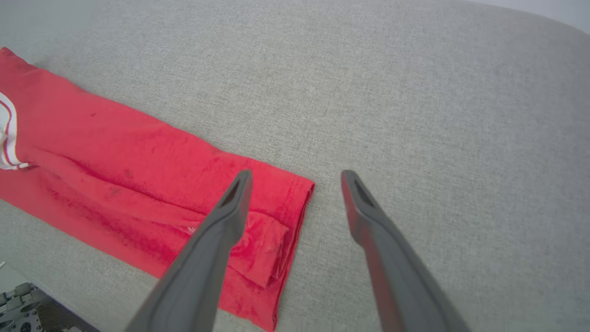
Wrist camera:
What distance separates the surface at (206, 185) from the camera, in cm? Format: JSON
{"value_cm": 20.0}

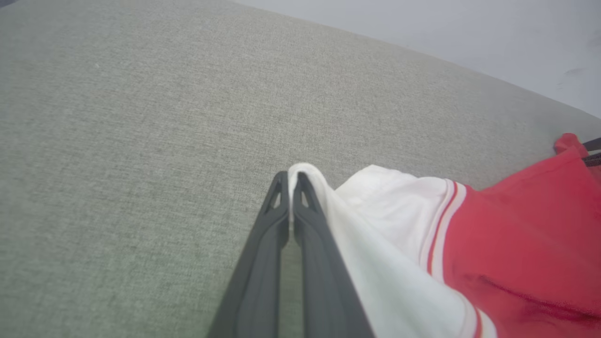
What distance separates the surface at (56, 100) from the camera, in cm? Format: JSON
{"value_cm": 15.2}

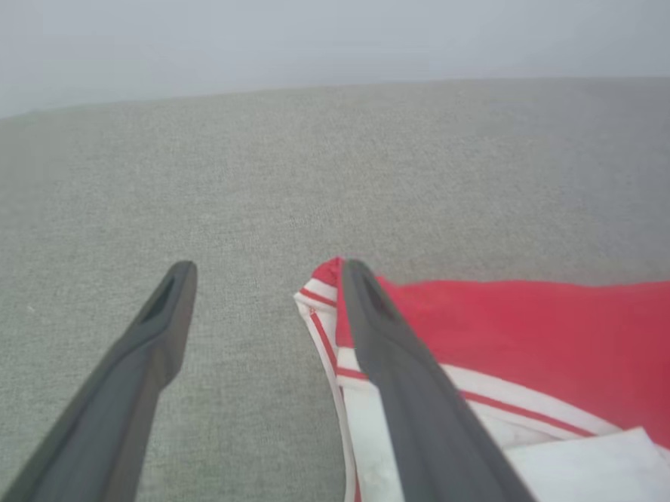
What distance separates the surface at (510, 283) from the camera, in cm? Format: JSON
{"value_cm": 23.7}

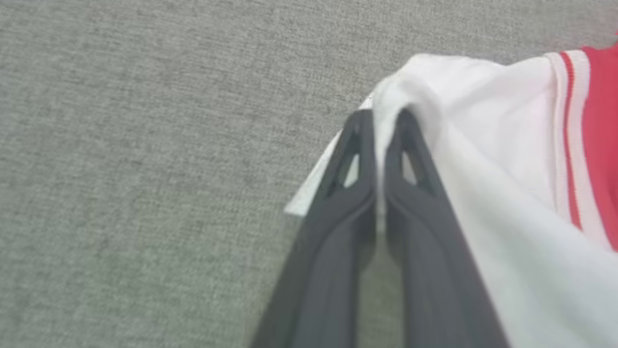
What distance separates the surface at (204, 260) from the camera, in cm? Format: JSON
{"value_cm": 14.4}

